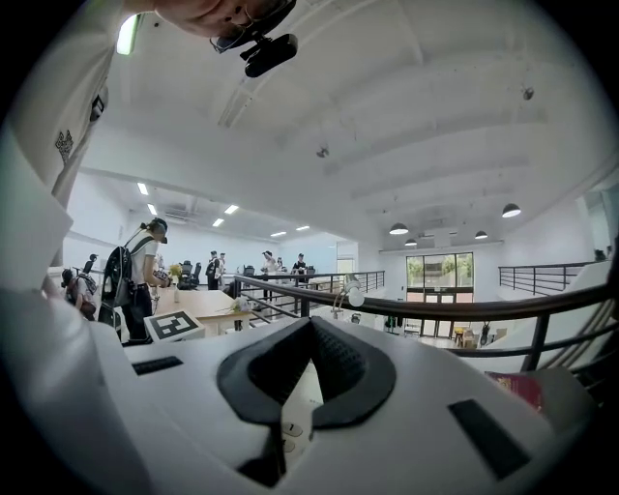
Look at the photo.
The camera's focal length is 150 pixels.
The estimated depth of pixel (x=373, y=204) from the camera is 468.9 centimeters.
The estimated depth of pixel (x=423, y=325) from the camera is 501.0 centimeters.
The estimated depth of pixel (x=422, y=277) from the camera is 547.9 centimeters.
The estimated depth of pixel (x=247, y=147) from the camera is 223.5 centimeters.
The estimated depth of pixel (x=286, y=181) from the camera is 291.3 centimeters.
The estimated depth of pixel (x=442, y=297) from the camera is 485.6 centimeters.
